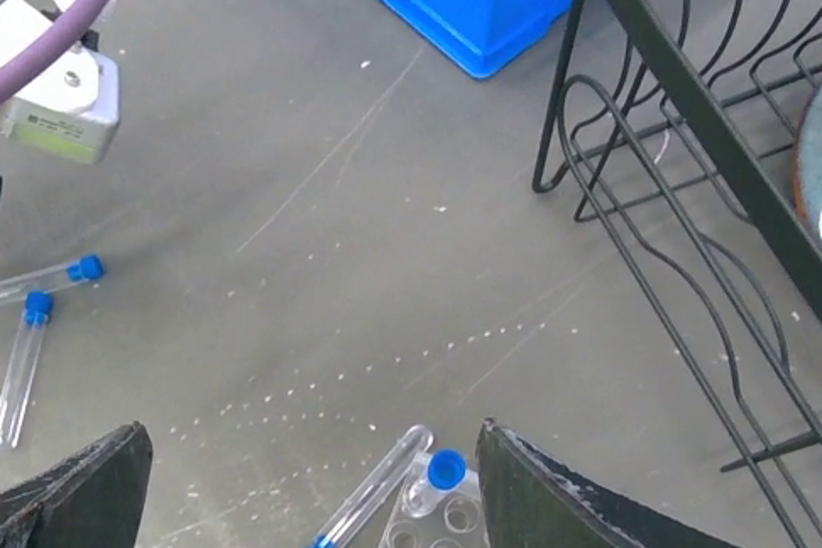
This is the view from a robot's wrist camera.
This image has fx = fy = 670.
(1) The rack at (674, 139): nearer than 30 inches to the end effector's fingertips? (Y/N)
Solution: Y
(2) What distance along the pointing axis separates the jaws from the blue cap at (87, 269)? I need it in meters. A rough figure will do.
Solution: 0.19
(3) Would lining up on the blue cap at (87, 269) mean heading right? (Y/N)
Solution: N
